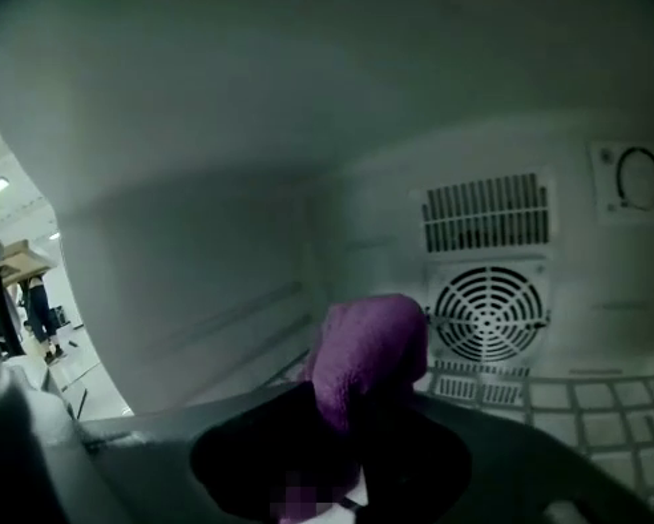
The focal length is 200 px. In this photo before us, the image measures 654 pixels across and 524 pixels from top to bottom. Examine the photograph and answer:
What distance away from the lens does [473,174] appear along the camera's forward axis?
109 mm

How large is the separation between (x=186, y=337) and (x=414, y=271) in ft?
0.62

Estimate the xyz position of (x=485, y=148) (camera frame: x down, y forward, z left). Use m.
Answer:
(-0.075, 0.099, -0.099)

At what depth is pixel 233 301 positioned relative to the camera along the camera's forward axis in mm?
165

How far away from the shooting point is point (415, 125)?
115mm

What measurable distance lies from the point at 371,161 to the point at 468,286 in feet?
0.39

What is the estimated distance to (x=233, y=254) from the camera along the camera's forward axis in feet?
0.55

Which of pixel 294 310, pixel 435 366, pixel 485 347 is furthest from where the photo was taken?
pixel 294 310

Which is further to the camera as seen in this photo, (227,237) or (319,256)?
(319,256)

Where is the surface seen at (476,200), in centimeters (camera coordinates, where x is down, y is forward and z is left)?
(-4.3, 11.2, -9.8)

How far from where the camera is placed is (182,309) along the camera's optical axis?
134 mm

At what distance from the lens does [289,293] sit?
0.21 meters

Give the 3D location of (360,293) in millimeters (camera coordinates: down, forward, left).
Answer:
(30, 191, -33)

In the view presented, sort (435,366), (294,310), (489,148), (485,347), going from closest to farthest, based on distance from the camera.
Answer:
1. (489,148)
2. (485,347)
3. (435,366)
4. (294,310)

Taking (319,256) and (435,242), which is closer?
(435,242)

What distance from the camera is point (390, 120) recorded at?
0.11 metres

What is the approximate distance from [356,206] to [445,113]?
3.81 inches

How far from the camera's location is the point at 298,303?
0.21 m

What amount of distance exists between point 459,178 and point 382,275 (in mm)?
98

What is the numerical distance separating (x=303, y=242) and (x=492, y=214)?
0.571 feet

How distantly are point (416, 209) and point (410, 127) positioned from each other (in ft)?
0.19

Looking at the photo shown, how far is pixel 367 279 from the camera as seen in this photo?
0.18m

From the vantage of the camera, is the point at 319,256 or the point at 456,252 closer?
the point at 456,252
